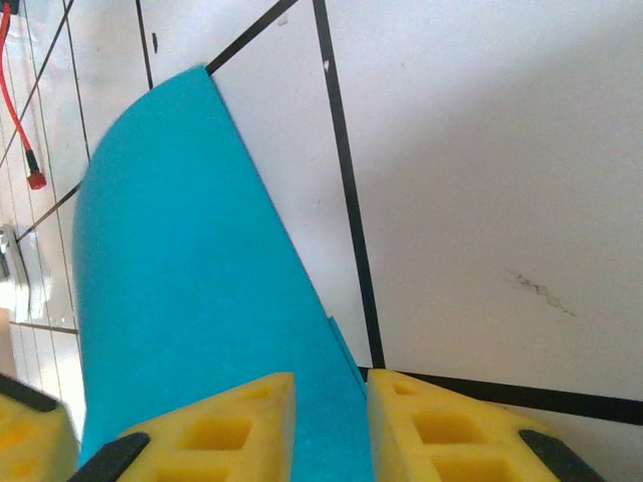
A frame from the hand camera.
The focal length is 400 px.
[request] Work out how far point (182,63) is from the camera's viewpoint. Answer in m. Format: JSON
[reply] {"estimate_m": 0.148}
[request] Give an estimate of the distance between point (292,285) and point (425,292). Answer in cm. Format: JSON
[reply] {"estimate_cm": 4.1}
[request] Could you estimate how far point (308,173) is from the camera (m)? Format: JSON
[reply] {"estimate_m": 0.107}
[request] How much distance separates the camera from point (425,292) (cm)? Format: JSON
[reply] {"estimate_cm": 8.5}
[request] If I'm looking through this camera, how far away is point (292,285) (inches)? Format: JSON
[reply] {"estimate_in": 4.4}
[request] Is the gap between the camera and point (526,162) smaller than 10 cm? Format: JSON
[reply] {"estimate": true}
